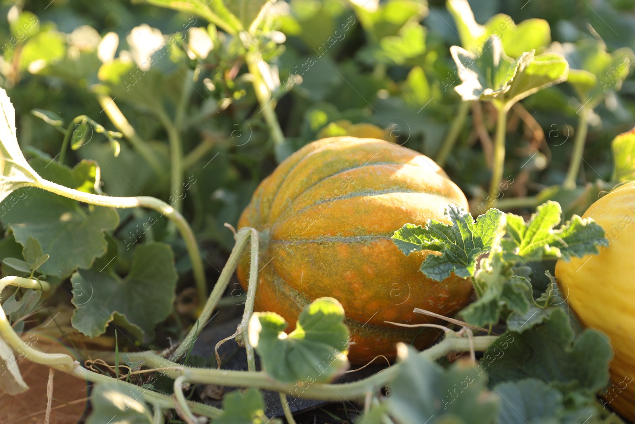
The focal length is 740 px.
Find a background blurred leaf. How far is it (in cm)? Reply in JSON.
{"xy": [126, 292], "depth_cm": 66.2}
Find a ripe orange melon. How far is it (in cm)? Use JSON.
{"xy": [352, 239], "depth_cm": 56.8}
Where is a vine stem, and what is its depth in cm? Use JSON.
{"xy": [311, 389], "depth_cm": 50.1}
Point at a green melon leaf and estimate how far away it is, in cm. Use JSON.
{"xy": [551, 357], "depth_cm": 52.2}
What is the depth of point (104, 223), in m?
0.632
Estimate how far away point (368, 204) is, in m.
0.575
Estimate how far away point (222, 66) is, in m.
0.706
